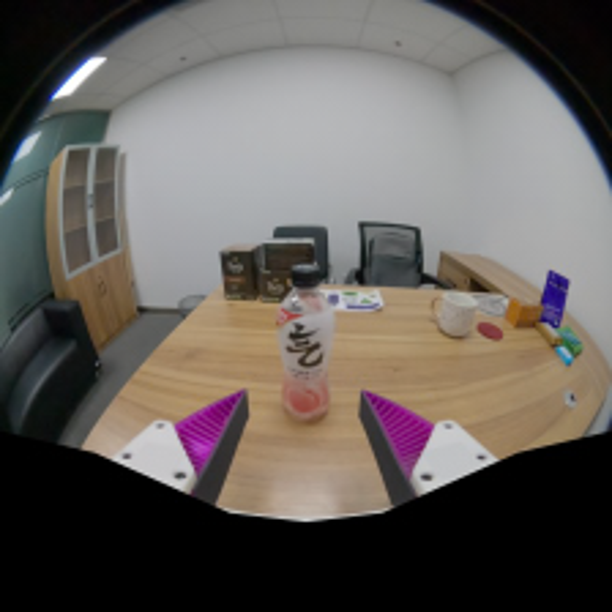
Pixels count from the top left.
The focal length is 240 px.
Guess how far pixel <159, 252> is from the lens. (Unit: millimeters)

1872 mm

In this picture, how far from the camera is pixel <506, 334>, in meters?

0.475 m

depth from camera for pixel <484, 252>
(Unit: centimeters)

143.2 cm

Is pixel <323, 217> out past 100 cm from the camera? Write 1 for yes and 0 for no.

1

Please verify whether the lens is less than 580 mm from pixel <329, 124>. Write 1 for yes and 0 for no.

0

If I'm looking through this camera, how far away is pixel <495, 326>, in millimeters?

514 mm

